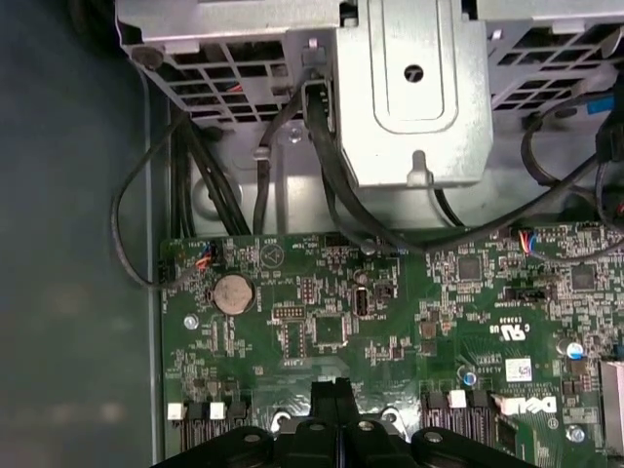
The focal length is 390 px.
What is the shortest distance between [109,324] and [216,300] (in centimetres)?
5.1

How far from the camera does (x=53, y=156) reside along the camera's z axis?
13.1 cm

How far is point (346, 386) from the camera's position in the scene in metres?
0.148

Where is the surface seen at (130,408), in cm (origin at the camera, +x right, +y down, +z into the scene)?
(-8.1, 7.7, 17.4)

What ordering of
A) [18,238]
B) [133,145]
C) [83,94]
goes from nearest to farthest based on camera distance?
[18,238]
[83,94]
[133,145]

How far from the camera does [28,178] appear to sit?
120mm

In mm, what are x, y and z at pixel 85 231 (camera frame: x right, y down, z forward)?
(-86, -2, 147)

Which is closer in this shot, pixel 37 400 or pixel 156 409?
pixel 37 400

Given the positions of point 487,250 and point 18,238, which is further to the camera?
point 487,250

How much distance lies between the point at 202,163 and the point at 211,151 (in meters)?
0.014

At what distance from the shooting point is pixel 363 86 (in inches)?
4.85

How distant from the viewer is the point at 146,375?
192mm

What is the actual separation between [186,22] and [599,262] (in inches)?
8.65

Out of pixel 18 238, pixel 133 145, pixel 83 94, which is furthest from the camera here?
pixel 133 145

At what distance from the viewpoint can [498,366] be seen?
0.647ft

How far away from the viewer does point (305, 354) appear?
0.201 metres

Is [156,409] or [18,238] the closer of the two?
[18,238]

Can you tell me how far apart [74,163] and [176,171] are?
80mm

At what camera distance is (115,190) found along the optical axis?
0.170 meters

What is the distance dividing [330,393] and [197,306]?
3.65 inches

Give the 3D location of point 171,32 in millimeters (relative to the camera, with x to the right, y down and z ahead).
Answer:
(-46, -68, 128)

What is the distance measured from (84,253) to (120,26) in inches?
3.23

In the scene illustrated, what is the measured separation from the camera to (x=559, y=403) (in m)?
0.195
